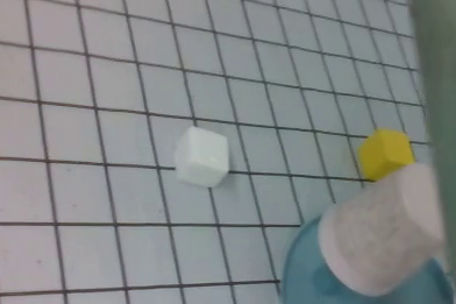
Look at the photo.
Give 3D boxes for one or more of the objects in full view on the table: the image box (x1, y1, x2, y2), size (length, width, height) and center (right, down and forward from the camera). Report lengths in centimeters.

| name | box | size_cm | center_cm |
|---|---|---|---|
| white cube | [174, 127, 229, 188] | [3.8, 3.5, 2.6] | [-2.1, 0.6, 54.8] |

